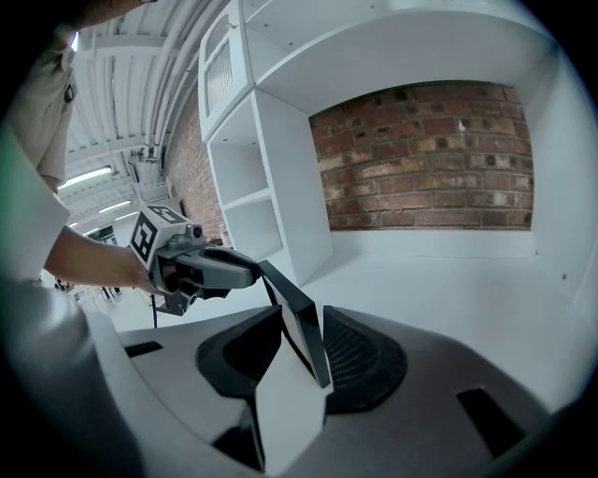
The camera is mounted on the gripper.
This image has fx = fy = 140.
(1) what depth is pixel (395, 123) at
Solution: about 33.0 cm
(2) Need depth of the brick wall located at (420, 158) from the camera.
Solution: about 32.9 cm
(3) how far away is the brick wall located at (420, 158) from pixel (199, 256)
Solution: about 61.1 cm
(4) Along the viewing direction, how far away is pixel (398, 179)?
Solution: about 39.5 cm
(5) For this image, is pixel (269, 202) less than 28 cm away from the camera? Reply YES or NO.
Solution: NO
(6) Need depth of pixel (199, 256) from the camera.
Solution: about 16.8 cm
